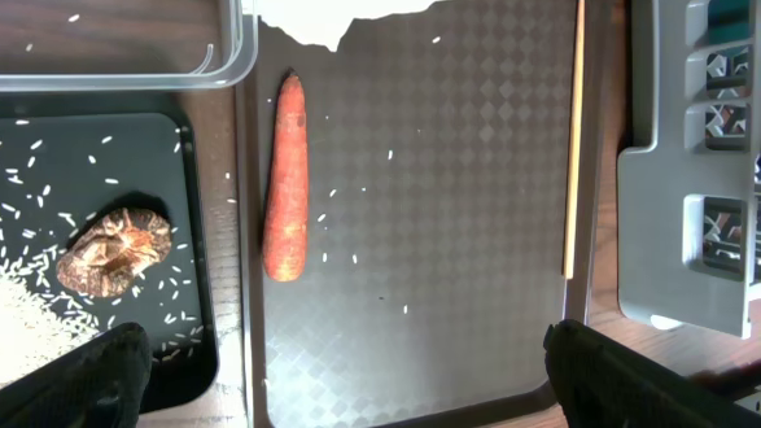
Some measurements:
Question: If the carrot stays put, which way does the black tray @ 126,143 go to reach it, right or left?
Answer: right

Question: In image terms, is the needed movement of the brown scrap to the left or to the right to align it with the gripper?
Answer: right

Question: Would 29 cm of travel straight ahead put the fingertips short of the brown scrap? Return a boolean.
Answer: false

